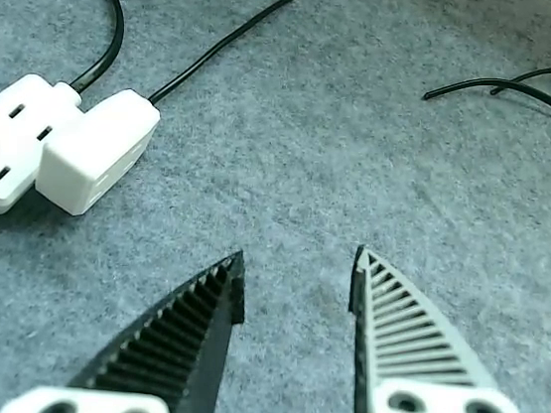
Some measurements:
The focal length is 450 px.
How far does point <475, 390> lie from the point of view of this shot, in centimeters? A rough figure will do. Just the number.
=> 8
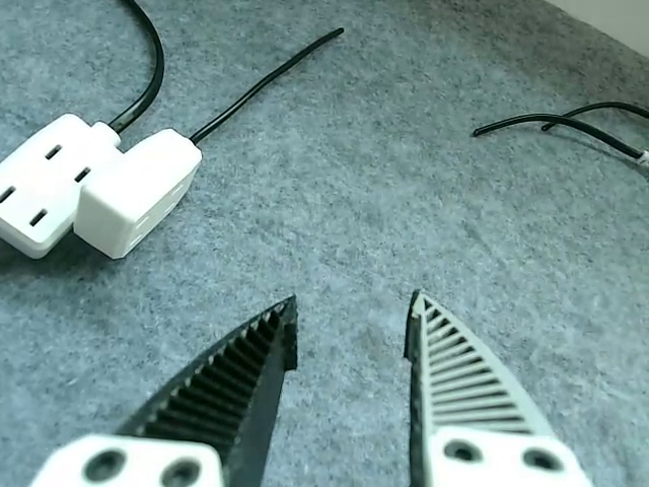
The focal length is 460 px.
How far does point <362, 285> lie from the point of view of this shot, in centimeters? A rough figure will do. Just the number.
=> 21
